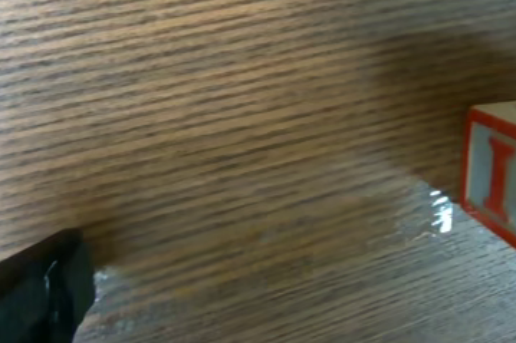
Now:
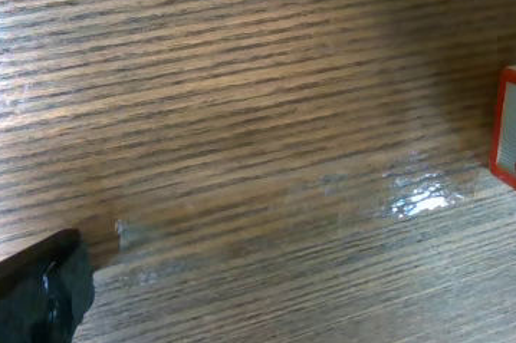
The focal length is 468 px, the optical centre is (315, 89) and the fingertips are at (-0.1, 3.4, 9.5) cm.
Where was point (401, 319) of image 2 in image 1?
out of view
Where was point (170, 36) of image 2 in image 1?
[142, 91]
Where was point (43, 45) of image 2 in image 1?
[17, 103]
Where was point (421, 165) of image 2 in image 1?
[392, 204]
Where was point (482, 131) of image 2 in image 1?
[451, 168]
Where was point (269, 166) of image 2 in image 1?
[244, 211]
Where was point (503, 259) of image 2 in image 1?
[478, 290]
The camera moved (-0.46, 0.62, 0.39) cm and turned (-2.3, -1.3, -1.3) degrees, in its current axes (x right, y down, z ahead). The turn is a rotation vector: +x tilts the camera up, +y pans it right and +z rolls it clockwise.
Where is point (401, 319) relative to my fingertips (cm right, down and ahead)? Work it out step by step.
In image 1: out of view, so can't triangulate
Estimated depth ≈ 13.0 cm
Right of the camera = (x - centre x) × depth / focal length = (401 - 315) × 13.0 / 468 = 2.4 cm
Down from the camera = (y - centre y) × depth / focal length = (319 - 89) × 13.0 / 468 = 6.4 cm
From the fingertips = (right, down, depth) - fingertips = (2.4, 6.4, 13.0) - (-0.1, 3.4, 9.5) = (2.5, 3.0, 3.5) cm
If I closed now, would that point be between the fingertips? no
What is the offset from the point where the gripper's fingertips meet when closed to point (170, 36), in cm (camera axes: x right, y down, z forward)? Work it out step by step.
In image 1: (142, 91)
Lens distortion: small
Corrected for the turn = (142, 91) rotated by (2.3, 1.3, 1.3) degrees = (154, 68)
Parallax in y = 68 - 36 = 32 px
Pixels from centre = 68 - 89 = -21 px
Depth = (focal length × move down - pixels from centre × move ahead) / parallax = (468 × 0.62 - (-21) × 0.39) / 32 = (290.16 - (-8.19)) / 32 = 298.35 / 32 = 9.3 cm
Right of the camera = (x - centre x) × depth / focal length = (170 - 315) × 9.3 / 468 = -2.9 cm
Down from the camera = (y - centre y) × depth / focal length = (36 - 89) × 9.3 / 468 = -1.1 cm
From the fingertips = (right, down, depth) - fingertips = (-2.9, -1.1, 9.3) - (-0.1, 3.4, 9.5) = (-2.8, -4.5, -0.2) cm
If I closed now, would that point be between the fingertips? no
